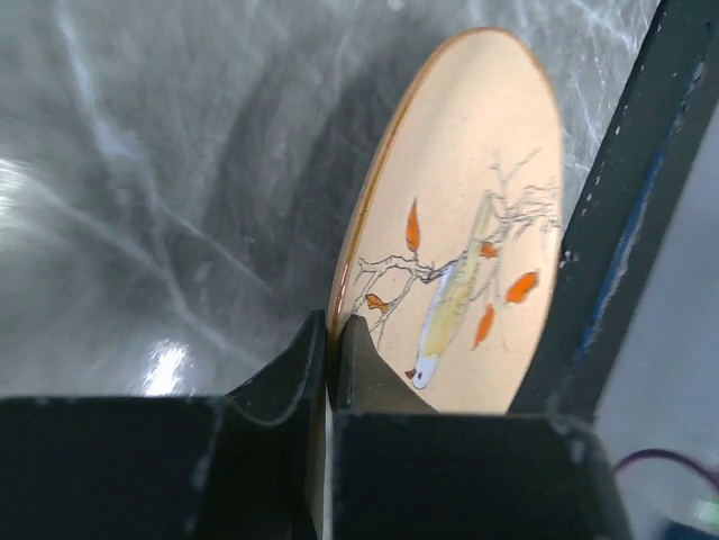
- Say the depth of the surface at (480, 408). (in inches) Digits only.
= 10.1
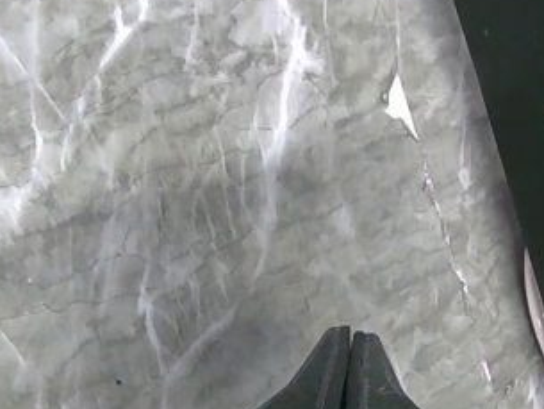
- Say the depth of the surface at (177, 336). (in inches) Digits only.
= 8.5
